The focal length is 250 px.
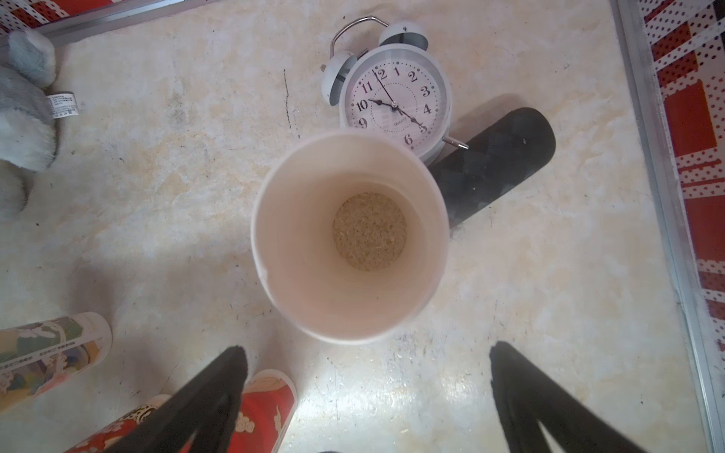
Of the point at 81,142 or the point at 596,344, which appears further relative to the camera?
the point at 81,142

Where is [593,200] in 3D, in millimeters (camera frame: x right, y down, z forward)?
(239, -22, 266)

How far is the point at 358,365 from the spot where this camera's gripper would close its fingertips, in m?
0.209

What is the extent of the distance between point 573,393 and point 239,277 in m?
0.377

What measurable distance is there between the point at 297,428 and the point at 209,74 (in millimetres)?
400

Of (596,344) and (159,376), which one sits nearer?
(596,344)

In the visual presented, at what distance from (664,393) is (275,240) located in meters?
0.398

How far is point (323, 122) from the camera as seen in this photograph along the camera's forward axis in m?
0.293

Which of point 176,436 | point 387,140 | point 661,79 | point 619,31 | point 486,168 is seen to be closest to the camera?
point 176,436

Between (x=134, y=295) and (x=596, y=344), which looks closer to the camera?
(x=596, y=344)

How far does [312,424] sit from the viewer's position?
0.282 m

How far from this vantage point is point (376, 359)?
0.279 m

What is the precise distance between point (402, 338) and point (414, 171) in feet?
0.698

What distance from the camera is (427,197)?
0.382 ft

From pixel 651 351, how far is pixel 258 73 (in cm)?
50.8

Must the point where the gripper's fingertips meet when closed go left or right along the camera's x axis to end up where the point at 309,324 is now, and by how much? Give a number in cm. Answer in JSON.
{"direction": "left", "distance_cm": 2.6}

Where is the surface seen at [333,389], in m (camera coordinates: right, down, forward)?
(-0.035, 0.173, 0.281)

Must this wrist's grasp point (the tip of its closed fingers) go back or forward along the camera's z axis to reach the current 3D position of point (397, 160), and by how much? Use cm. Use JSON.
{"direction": "forward", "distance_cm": 2.9}

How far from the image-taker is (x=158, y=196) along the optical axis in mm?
307

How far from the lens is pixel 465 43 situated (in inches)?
11.05

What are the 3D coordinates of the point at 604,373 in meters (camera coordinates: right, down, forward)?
(0.244, 0.145, 0.259)

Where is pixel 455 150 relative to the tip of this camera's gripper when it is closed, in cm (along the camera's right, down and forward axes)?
(8.6, -11.5, 14.9)

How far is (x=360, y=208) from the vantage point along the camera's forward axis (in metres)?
0.231

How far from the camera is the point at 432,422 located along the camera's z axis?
271mm

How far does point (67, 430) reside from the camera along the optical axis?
0.305 meters

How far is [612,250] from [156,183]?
51.6cm

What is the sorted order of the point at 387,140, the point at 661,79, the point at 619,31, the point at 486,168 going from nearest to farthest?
the point at 387,140, the point at 486,168, the point at 619,31, the point at 661,79
